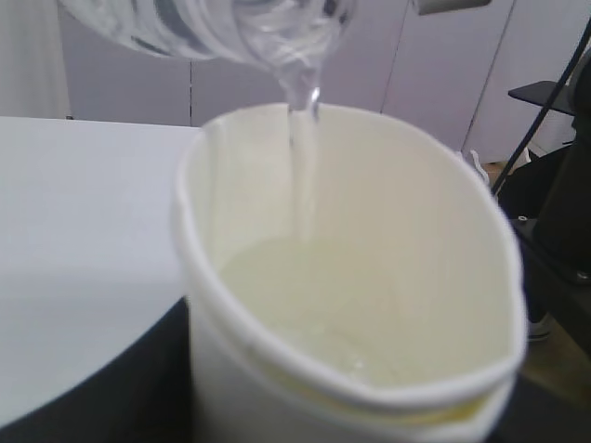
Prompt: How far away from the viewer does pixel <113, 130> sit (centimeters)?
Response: 47.9

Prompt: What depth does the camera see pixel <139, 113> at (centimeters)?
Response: 149.0

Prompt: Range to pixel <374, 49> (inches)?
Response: 63.1

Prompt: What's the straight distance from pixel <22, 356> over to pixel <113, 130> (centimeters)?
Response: 28.8

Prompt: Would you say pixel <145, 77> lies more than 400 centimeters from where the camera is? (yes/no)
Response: No

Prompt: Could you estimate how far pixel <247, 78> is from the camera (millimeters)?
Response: 1515

